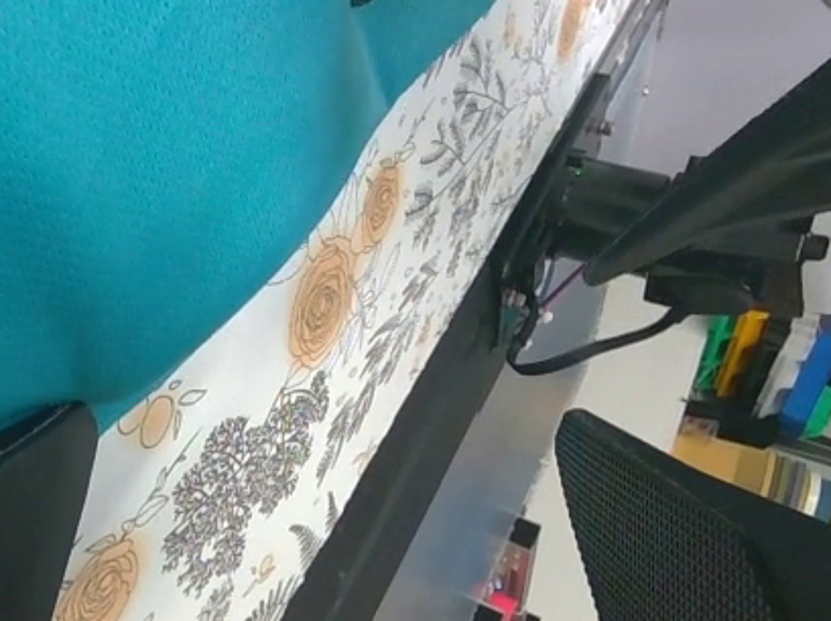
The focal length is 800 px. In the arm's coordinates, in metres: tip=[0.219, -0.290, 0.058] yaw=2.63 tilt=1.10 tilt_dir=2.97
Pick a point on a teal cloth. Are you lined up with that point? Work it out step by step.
Teal cloth: pixel (31, 92)
Where the gripper would land if lowered straight down: (167, 370)
Offset right in the picture ≈ -0.025 m
Offset up in the picture ≈ 0.064 m
Picture right, in the arm's axes = (cos(yaw), sin(yaw)) = (cos(2.63), sin(2.63)) = (-0.872, 0.490)
Picture up, in the arm's axes = (-sin(yaw), cos(yaw)) = (-0.490, -0.872)
Move = offset right × picture right + offset up × picture up = -0.025 × (-0.872, 0.490) + 0.064 × (-0.490, -0.872) = (-0.010, -0.068) m
Goal = tip + move = (0.219, -0.290) + (-0.010, -0.068) = (0.209, -0.358) m
Distance to move = √((-0.010)² + (-0.068)²) = 0.069 m
Lined up (within 0.02 m)? 0.069 ≥ 0.02, so no
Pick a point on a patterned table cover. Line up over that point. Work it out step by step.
Patterned table cover: pixel (226, 477)
Where the gripper would land if lowered straight down: (167, 370)
Offset right in the picture ≈ 0.030 m
Offset up in the picture ≈ -0.060 m
Picture right, in the arm's axes = (cos(yaw), sin(yaw)) = (cos(2.63), sin(2.63)) = (-0.872, 0.490)
Picture up, in the arm's axes = (-sin(yaw), cos(yaw)) = (-0.490, -0.872)
Move = offset right × picture right + offset up × picture up = 0.030 × (-0.872, 0.490) + (-0.060) × (-0.490, -0.872) = (0.003, 0.067) m
Goal = tip + move = (0.219, -0.290) + (0.003, 0.067) = (0.222, -0.223) m
Distance to move = √(0.003² + 0.067²) = 0.067 m
Lined up before moving (within 0.02 m)? 0.067 ≥ 0.02, so no
